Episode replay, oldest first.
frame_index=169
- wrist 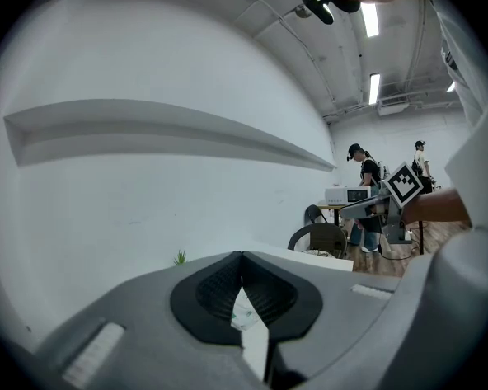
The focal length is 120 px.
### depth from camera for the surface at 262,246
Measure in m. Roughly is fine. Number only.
0.73

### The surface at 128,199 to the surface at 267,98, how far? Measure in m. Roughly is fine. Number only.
1.16

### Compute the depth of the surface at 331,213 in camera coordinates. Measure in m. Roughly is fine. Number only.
2.29

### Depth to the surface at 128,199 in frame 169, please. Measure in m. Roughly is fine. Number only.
0.40

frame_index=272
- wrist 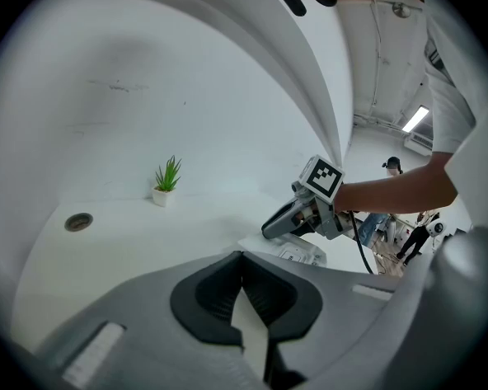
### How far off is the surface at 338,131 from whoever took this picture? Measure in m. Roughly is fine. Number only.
1.11

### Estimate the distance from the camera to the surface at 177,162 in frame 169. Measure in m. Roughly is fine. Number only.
0.55

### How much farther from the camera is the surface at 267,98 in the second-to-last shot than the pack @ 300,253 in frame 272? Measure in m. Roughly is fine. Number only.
0.66

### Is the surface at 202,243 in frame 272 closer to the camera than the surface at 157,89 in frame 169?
yes

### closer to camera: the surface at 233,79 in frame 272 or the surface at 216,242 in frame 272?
surface at 216,242 in frame 272

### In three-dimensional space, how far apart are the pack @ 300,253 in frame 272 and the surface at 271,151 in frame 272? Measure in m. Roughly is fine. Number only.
0.57

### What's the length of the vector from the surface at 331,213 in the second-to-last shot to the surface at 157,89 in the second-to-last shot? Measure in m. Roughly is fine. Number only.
3.03

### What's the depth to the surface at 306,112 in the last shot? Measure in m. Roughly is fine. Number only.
0.77

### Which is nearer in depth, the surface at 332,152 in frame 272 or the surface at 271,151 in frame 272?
surface at 271,151 in frame 272

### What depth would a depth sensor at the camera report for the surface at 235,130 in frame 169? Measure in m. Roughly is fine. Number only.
0.72

